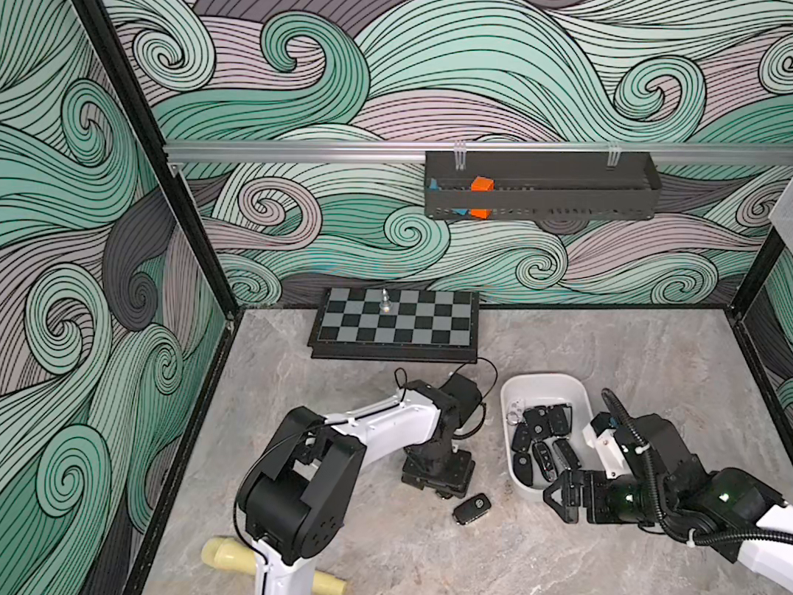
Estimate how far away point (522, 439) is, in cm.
99.9
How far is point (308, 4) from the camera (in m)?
0.807
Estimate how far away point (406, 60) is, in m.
0.871
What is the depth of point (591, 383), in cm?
110.8
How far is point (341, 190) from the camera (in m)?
1.055
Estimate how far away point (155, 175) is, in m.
0.985
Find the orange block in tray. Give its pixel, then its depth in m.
(479, 183), 0.886 m
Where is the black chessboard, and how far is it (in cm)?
(351, 324), 115.9 cm
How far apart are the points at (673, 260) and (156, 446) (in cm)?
111.1
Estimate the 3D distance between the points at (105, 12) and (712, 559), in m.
1.270
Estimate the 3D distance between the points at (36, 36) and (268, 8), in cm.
30.8
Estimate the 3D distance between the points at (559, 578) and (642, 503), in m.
0.293
